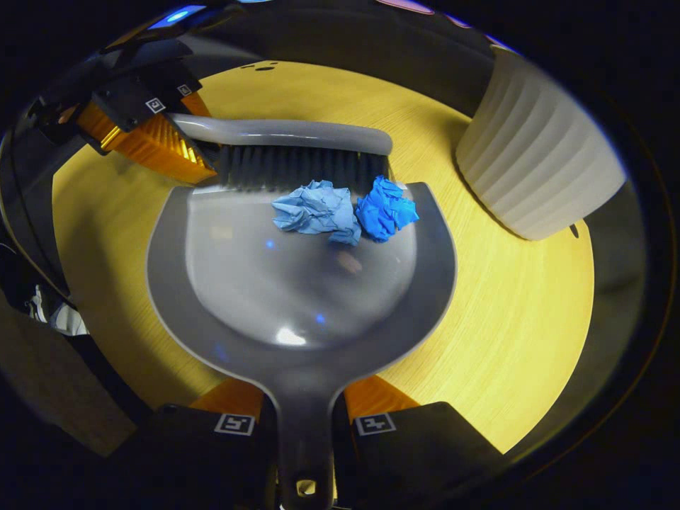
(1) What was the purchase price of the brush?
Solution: Cannot be determined from the photo.
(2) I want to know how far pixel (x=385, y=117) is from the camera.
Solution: 11.2 in
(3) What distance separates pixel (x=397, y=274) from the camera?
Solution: 6.5 in
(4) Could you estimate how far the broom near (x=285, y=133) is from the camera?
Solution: 5.4 in
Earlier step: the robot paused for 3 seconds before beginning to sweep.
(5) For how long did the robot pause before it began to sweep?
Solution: The robot paused for 3 seconds before it began to sweep.
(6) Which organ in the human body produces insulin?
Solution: The pancreas.
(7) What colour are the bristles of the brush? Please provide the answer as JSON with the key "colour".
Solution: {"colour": "black"}
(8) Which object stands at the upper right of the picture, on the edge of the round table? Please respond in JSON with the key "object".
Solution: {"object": "white container with a ridged surface"}
